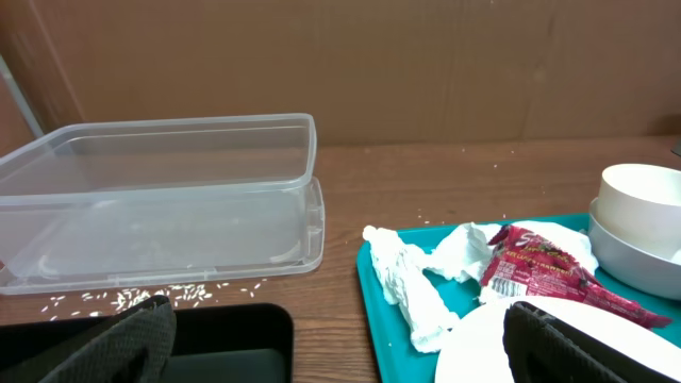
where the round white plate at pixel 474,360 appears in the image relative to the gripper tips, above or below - below
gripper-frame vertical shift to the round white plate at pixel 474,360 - 14.4 centimetres down
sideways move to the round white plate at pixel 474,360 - 9.6 centimetres to the right
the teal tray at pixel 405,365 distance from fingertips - 19.2 centimetres
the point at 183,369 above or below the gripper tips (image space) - below
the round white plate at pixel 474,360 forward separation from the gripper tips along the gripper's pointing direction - 9.8 centimetres
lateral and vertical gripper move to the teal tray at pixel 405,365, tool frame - 4.8 centimetres to the right, 15.5 centimetres down
